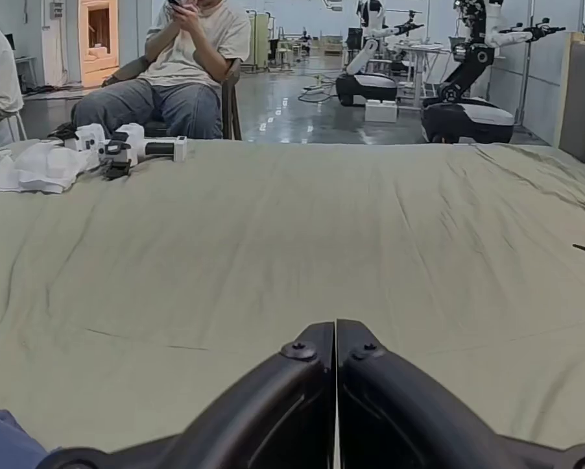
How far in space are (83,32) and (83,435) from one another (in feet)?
26.708

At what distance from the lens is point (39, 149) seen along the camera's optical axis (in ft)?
2.684

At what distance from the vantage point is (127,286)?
464 millimetres

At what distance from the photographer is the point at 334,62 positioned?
6.361 m

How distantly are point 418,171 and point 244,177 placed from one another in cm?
39.9

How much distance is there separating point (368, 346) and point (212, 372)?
0.301 meters

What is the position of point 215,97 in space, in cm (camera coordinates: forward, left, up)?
(126.7, 29.1, 48.5)

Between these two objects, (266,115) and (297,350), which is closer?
(297,350)

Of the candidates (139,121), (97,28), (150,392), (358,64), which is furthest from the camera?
(97,28)

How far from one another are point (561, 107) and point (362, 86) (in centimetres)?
306.0

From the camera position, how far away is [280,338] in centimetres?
39.3

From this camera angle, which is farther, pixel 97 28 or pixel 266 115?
pixel 97 28

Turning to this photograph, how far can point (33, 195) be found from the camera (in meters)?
0.709

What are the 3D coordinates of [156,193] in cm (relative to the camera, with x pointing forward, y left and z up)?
(73.1, 28.1, 7.6)

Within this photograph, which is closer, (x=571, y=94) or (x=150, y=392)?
(x=150, y=392)

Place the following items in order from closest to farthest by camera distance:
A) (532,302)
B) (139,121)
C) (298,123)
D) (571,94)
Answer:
(532,302) < (571,94) < (139,121) < (298,123)

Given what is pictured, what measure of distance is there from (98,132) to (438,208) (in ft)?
2.978

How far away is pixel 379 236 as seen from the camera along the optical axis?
0.569 metres

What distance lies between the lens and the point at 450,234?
1.835 feet

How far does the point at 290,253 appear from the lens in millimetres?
535

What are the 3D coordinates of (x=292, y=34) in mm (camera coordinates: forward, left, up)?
(6478, 87, 3857)

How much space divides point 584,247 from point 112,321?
0.695 m

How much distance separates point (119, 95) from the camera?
128.1 centimetres
